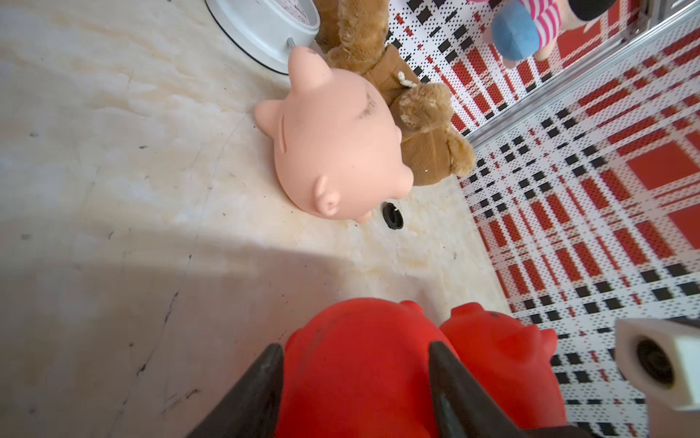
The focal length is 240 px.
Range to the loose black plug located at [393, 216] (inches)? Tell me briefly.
Roughly 13.0 in.

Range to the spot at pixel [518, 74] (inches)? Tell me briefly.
Roughly 23.1 in.

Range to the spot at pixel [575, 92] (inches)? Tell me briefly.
Roughly 23.5 in.

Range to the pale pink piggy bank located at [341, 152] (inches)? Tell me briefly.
Roughly 6.4 in.

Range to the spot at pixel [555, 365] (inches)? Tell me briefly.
Roughly 20.9 in.

